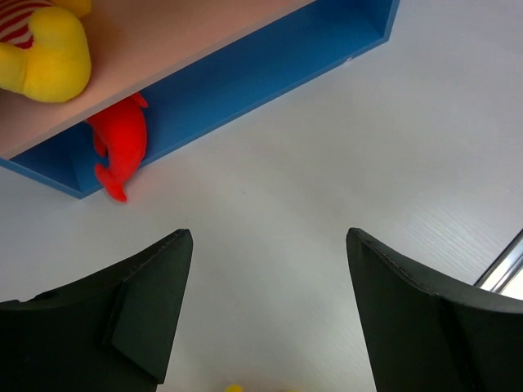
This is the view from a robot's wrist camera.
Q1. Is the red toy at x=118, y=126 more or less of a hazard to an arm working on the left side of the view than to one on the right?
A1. More.

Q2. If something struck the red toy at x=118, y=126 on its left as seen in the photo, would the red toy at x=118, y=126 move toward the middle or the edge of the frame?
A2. The middle.

